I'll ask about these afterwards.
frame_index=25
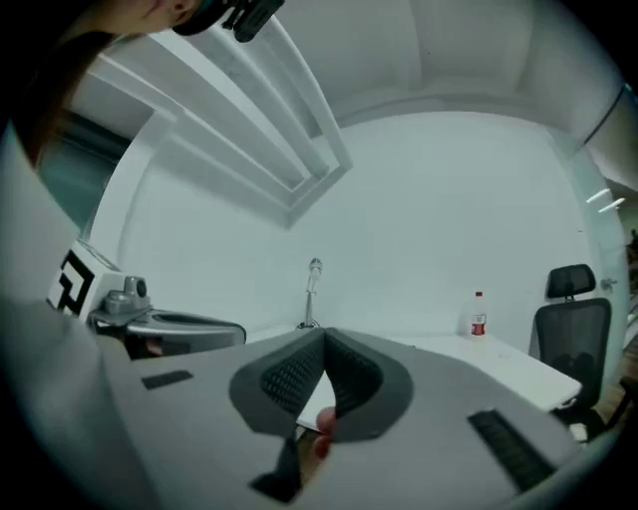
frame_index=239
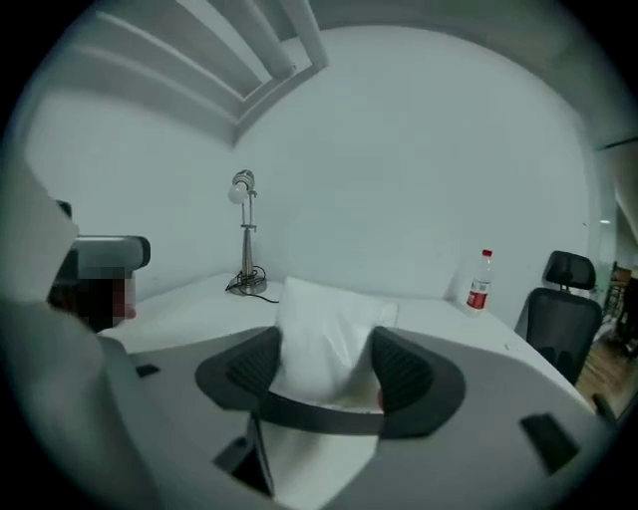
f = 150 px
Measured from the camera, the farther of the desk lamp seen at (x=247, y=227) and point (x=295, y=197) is point (x=295, y=197).
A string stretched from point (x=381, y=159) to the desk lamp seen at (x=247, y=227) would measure 55.5 centimetres.
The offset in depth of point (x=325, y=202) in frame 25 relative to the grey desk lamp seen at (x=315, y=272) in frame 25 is 41.4 centimetres.
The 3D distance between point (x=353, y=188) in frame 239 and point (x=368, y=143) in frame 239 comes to 19.3 centimetres.
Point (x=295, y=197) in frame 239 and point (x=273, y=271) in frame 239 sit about 34.5 centimetres from each other.
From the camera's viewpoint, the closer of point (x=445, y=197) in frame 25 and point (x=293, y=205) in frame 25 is point (x=445, y=197) in frame 25.
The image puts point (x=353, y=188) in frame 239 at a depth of 53.3 centimetres.
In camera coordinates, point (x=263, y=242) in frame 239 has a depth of 67.3 centimetres.
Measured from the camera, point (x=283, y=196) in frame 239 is 61.5 centimetres away.
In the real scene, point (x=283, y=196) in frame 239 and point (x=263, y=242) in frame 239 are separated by 22.9 centimetres, point to point.
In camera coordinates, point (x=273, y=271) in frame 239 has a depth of 67.8 centimetres.
